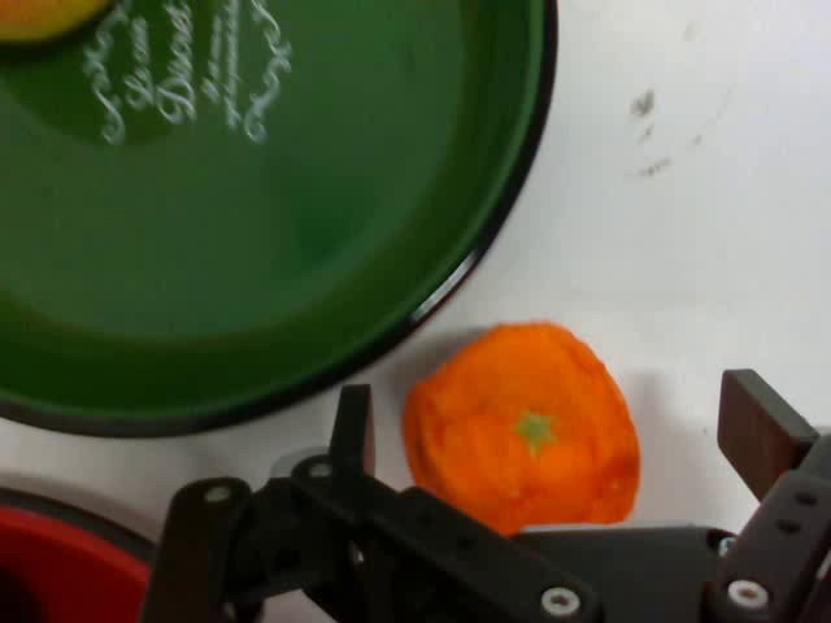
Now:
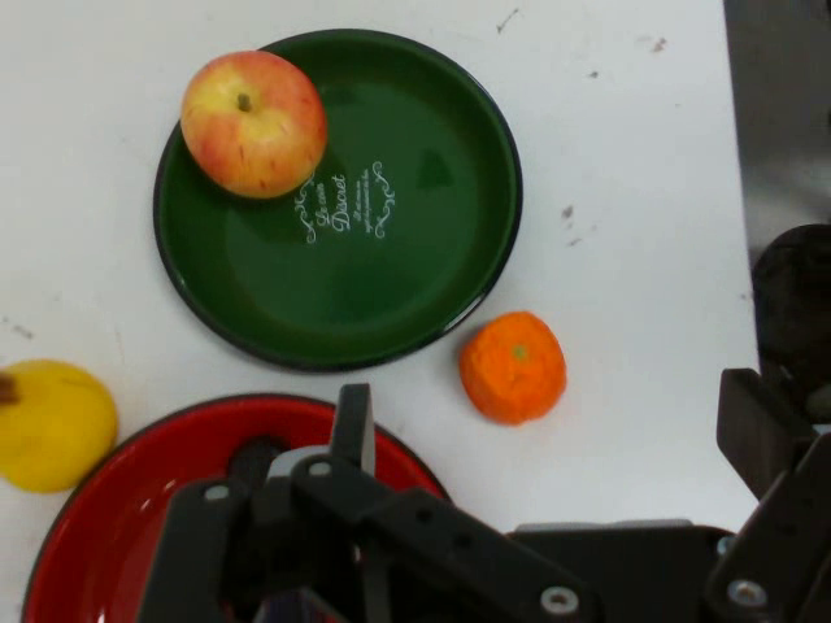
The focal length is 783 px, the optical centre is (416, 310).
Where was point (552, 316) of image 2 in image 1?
[603, 321]
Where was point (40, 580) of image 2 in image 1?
out of view
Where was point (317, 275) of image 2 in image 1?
[117, 212]
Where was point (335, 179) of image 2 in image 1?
[170, 11]
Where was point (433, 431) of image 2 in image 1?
hidden
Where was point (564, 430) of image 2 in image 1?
hidden
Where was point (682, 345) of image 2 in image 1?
out of view
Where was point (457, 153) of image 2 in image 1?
out of view
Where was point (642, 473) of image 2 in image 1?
out of view
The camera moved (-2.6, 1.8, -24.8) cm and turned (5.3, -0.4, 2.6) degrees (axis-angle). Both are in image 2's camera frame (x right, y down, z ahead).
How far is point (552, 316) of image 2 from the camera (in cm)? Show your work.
In image 1: (603, 321)
Lens distortion: small
Without the rotation = (603, 321) rotated by (-5.3, 0.4, -2.6) degrees = (612, 385)
Parallax in y = 385 - 316 = 69 px
Pixels from centre = 385 - 310 = 75 px
Depth = (focal length * move down - pixels from centre * move ahead) / parallax = (783 * 1.8 - 75 * (-24.8)) / 69 = (1409.4 - (-1860)) / 69 = 3269.4 / 69 = 47.4 cm
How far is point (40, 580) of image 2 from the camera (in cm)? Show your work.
In image 1: out of view, so can't triangulate
Depth by eye: about 42.0 cm
